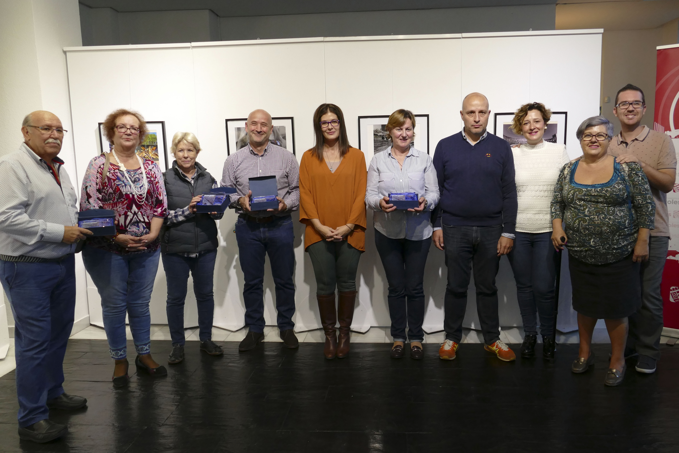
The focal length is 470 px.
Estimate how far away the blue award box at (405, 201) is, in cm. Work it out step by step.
Edges: (388, 201), (418, 200)
Real size ~ 18.2 cm
Size in pixels = sqrt((418 - 388)**2 + (201 - 200)**2) = 30 px
Distance = focal length * real size / size in pixels = 470 * 18.2 / 30 = 285.1 cm
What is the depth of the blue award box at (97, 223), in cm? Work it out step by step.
Edges: (77, 222), (114, 222)
Real size ~ 19.7 cm
Size in pixels = 114 - 77 = 37 px
Distance = focal length * real size / size in pixels = 470 * 19.7 / 37 = 250.2 cm
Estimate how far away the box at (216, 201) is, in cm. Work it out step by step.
Edges: (196, 211), (236, 189)
Real size ~ 29.6 cm
Size in pixels = sqrt((236 - 196)**2 + (211 - 189)**2) = 46 px
Distance = focal length * real size / size in pixels = 470 * 29.6 / 46 = 302.4 cm
